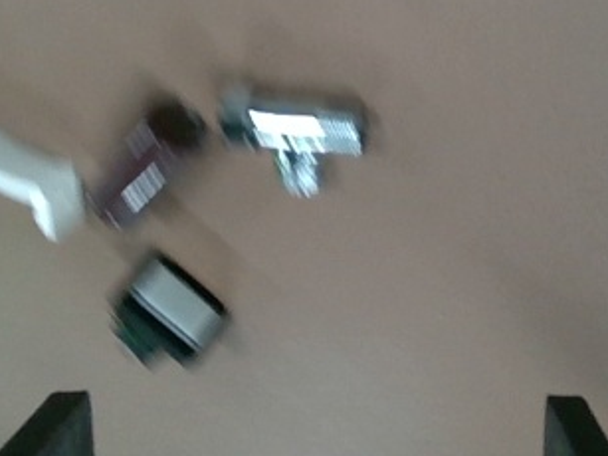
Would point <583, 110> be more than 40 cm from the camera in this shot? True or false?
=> false
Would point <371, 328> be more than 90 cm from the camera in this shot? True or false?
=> false
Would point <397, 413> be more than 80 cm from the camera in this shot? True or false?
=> false
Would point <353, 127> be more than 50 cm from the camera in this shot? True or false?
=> false
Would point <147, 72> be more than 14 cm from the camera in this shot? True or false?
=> true
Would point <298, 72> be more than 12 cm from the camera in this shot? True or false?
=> true
